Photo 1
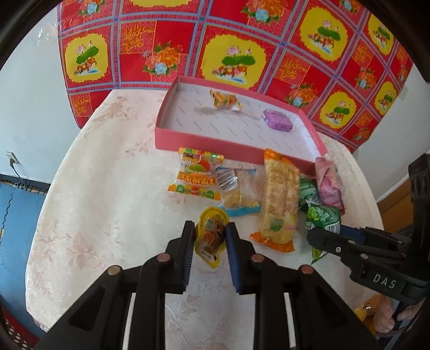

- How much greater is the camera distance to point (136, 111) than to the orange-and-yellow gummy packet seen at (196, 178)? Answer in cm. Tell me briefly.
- Approximately 6.8 cm.
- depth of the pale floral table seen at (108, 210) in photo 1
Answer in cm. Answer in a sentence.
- The pale floral table seen at (108, 210) in photo 1 sits about 13.8 cm away.
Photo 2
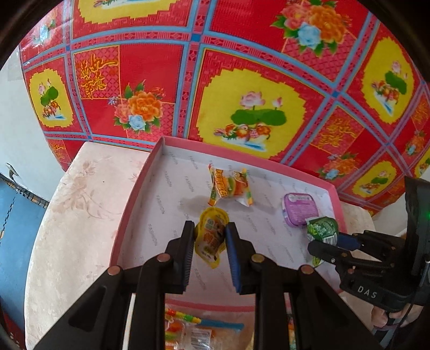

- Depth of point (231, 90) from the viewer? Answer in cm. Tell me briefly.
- Around 14.0 cm.
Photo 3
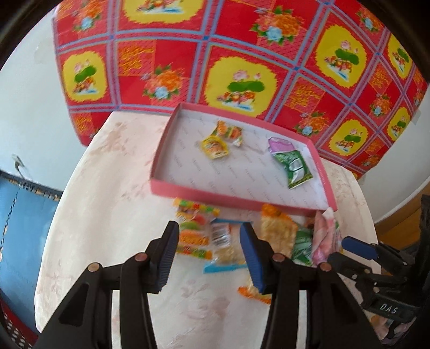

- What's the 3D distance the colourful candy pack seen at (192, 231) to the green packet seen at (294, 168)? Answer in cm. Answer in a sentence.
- I'd say 18.2 cm.
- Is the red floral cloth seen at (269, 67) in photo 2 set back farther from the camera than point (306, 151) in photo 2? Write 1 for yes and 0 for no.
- 0
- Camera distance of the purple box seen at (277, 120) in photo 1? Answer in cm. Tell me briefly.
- Roughly 26.7 cm from the viewpoint.
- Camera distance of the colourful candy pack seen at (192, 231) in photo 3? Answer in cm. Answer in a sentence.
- The depth is 15.6 cm.
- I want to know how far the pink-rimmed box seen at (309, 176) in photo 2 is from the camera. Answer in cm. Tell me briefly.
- Maybe 21.5 cm.
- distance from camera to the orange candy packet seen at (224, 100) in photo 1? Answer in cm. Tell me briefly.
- Around 25.3 cm.
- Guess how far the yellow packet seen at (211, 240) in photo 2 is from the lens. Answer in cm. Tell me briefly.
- Close to 10.7 cm.
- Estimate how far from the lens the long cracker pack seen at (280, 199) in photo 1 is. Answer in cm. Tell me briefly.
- 15.3 cm or so.
